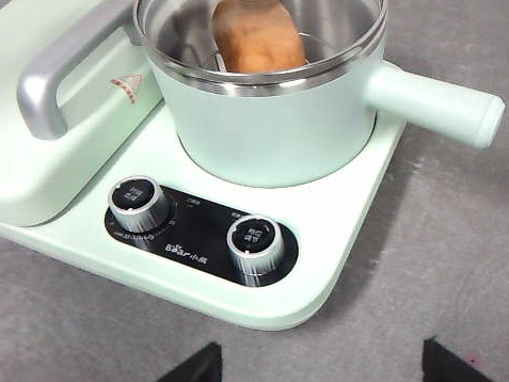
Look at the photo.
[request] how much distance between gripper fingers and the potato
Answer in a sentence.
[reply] Distance is 240 mm.
